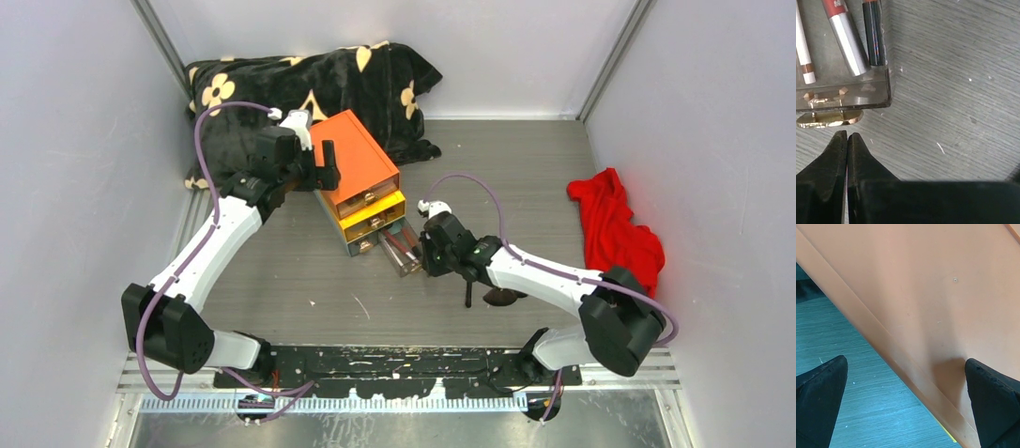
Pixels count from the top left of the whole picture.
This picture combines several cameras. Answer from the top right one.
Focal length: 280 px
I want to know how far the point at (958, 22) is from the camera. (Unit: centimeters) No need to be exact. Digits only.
18
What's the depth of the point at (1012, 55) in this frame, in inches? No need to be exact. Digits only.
7
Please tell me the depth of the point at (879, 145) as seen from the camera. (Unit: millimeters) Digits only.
204
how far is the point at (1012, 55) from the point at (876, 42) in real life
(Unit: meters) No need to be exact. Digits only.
0.08
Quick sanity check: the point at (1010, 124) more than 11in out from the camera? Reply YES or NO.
NO.
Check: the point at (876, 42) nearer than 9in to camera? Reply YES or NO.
YES.
